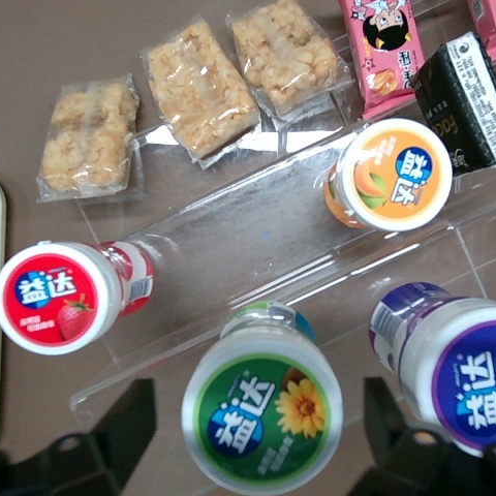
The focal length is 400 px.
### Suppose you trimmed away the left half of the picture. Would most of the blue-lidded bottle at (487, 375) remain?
yes

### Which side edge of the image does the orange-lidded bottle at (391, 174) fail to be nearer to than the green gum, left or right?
left

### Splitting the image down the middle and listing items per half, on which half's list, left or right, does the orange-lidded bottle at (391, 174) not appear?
left

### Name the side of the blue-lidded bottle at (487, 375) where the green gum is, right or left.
left

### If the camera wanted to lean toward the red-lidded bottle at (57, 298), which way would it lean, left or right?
left

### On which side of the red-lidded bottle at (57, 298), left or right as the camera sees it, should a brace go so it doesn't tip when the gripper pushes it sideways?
left

